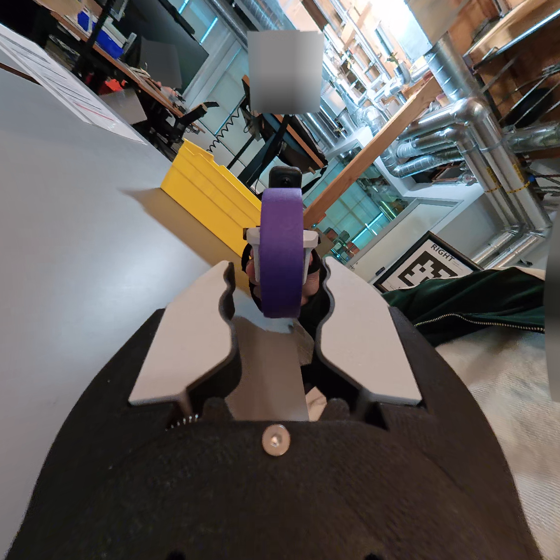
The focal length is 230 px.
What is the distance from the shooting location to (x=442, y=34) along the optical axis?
1.94 m

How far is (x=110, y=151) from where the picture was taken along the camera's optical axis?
0.41 metres

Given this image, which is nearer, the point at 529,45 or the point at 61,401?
the point at 61,401

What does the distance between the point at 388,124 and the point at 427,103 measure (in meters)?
0.43

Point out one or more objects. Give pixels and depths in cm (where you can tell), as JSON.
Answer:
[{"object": "dark green jacket sleeve", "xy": [472, 300], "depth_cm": 36.2}, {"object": "printed sheet", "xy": [66, 87]}, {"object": "framed black-and-white marker board", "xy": [424, 269], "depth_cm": 96.1}, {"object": "grey table", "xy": [69, 242], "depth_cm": 19.7}, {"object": "silver ducts", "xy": [472, 127], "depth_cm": 210.5}, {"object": "purple tape roll", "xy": [281, 254], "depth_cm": 14.0}]

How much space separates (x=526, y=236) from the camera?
251.3 cm

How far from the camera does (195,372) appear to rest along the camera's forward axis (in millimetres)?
68

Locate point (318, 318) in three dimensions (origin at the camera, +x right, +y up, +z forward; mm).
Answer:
(66, -66, 401)

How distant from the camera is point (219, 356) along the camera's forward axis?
72mm

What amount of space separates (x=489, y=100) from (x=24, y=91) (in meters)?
3.68

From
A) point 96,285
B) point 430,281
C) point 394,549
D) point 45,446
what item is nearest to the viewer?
point 394,549

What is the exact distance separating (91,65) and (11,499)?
3466 millimetres

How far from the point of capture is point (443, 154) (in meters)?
2.97

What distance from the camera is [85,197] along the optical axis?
0.26 metres

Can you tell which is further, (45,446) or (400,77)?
(400,77)

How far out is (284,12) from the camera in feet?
11.50

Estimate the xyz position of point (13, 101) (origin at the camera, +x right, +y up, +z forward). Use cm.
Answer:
(-33.3, 22.3, 29.4)

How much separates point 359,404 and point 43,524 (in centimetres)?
6.9
